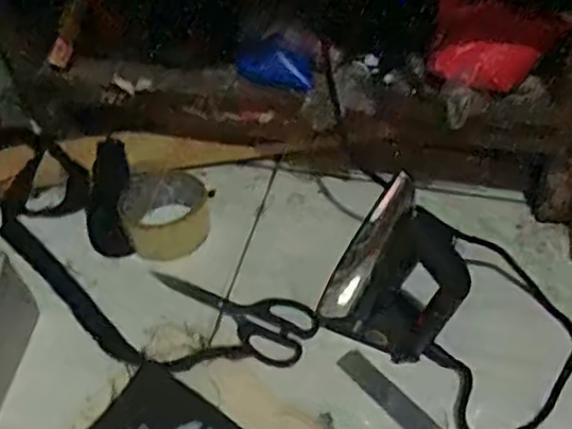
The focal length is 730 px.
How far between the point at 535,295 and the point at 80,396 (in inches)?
17.29

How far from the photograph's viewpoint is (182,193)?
0.809m

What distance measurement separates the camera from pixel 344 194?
0.815 metres

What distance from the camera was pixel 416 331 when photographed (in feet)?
2.185

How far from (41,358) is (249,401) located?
221mm

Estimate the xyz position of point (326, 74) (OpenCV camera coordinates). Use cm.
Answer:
(3.9, -13.6, 71.0)

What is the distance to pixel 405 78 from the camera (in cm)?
69.7

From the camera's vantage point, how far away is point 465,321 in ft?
2.243

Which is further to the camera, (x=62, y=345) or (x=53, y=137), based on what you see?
(x=53, y=137)

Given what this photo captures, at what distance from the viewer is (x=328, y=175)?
0.830 metres

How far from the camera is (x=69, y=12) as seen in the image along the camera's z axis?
29.24 inches

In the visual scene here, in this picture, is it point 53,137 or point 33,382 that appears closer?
point 33,382

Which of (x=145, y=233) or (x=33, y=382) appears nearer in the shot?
(x=33, y=382)

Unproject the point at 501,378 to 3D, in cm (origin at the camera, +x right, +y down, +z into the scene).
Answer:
(19.6, 14.9, 66.6)

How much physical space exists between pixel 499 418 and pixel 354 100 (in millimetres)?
326

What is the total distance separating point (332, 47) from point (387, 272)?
22.5 cm

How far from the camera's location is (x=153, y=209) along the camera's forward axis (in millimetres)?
803

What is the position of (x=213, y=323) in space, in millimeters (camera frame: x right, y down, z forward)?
(-72, 108, 722)

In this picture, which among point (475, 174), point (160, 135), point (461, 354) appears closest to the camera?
point (461, 354)

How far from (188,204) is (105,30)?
205mm

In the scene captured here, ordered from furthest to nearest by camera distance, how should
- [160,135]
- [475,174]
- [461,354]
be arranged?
[160,135]
[475,174]
[461,354]

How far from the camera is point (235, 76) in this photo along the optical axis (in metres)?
0.747

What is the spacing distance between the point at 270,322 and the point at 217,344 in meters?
0.057
